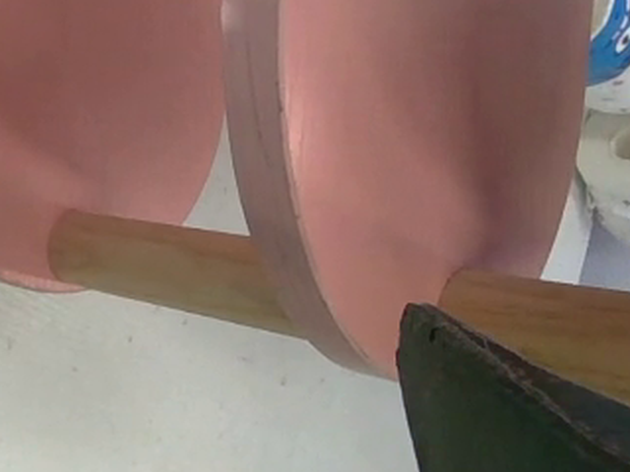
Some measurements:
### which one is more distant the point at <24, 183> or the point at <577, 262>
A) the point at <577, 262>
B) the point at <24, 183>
A)

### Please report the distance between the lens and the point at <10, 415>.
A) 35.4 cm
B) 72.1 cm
A)

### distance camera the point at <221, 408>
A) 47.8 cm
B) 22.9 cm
A)

